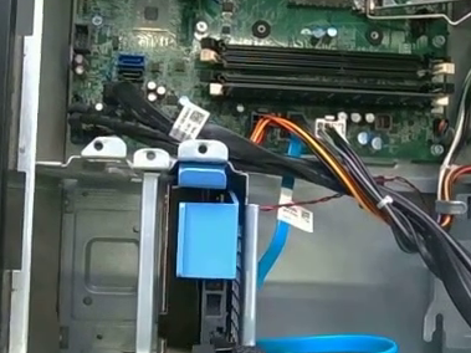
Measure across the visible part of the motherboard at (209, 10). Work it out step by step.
Actual size ≈ 24.2 cm
Edge pixels: (76, 6), (447, 19)
Apparent size = sqrt((447 - 76)^2 + (19 - 6)^2) = 371 px
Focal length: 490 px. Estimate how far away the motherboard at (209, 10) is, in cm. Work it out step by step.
Distance from the camera = focal length * actual size / apparent size = 490 * 24.2 / 371 = 32.0 cm
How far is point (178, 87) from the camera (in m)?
0.313
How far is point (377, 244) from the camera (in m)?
0.336
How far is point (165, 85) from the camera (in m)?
0.312
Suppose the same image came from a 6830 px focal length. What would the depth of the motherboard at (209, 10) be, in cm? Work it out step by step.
Distance from the camera = focal length * actual size / apparent size = 6830 * 24.2 / 371 = 445.5 cm
